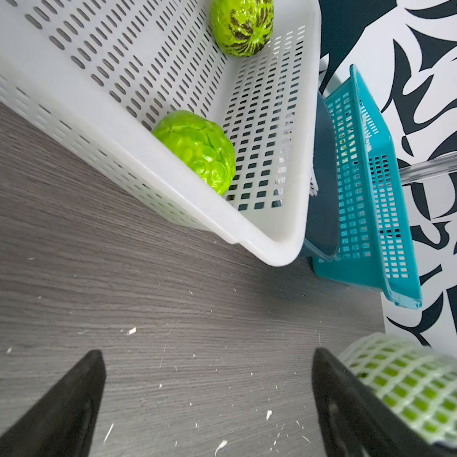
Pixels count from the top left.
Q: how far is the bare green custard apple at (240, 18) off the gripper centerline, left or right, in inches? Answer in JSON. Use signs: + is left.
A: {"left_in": -1.6}
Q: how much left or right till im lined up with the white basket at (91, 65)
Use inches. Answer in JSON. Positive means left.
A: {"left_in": 3.4}
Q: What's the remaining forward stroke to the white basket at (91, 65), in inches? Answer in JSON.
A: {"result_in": 6.6}
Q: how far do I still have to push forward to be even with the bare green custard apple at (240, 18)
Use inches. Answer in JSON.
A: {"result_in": 10.9}
